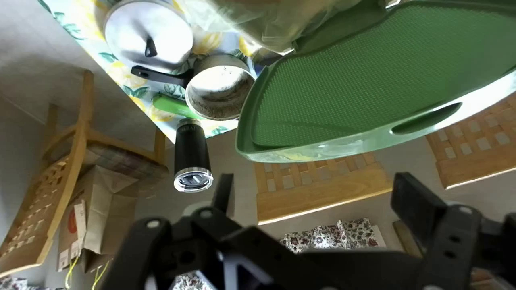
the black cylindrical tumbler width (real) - 8.2cm.
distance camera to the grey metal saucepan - 73.1cm.
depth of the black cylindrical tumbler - 72.2cm.
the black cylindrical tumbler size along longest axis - 18.6cm.
